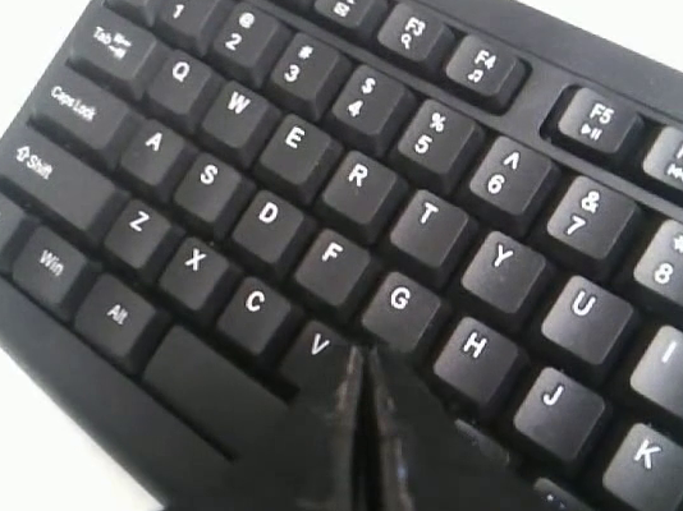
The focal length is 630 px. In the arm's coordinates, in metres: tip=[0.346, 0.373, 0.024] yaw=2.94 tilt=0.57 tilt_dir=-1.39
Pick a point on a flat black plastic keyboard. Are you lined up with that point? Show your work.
Flat black plastic keyboard: pixel (333, 253)
Where the gripper would land: (380, 415)
Offset right in the picture ~ -0.011 m
Offset up in the picture ~ 0.035 m
Picture right, in the arm's axes = (cos(yaw), sin(yaw)) = (cos(2.94), sin(2.94)) = (-0.980, 0.200)
Picture up, in the arm's axes = (-sin(yaw), cos(yaw)) = (-0.200, -0.980)
Move = offset right * picture right + offset up * picture up = -0.011 * (-0.980, 0.200) + 0.035 * (-0.200, -0.980) = (0.004, -0.037) m
Goal = tip + move = (0.346, 0.373) + (0.004, -0.037) = (0.350, 0.336) m
Distance to move = sqrt(0.004**2 + (-0.037)**2) = 0.037 m
Lined up (within 0.02 m)? 0.037 >= 0.02, so no
